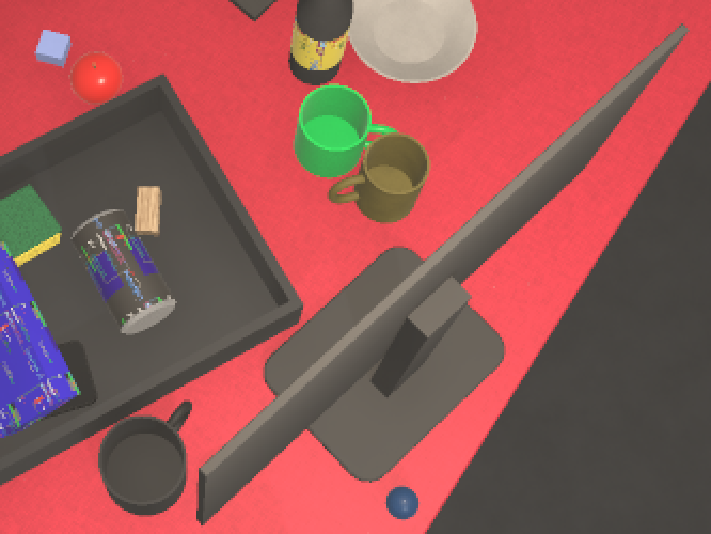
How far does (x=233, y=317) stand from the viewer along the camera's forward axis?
4.944 ft

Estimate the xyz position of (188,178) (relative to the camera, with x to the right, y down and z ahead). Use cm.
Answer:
(-18.5, -9.8, 154.6)

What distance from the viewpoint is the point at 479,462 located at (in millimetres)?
2313

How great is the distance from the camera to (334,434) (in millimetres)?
1477

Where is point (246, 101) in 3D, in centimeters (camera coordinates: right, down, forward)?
(-12.3, -18.9, 158.3)

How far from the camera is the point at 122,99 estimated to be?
148.7cm

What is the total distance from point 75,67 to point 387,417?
1.678 ft

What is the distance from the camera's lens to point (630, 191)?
1603mm

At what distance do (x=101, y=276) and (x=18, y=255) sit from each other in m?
0.091

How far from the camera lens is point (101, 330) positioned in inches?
58.50

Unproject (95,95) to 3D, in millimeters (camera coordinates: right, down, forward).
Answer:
(-288, -191, 1522)

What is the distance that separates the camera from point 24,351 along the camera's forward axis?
4.390 feet

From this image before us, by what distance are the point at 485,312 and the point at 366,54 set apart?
12.63 inches

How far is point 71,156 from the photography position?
1538 mm

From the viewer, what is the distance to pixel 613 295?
2.419 meters
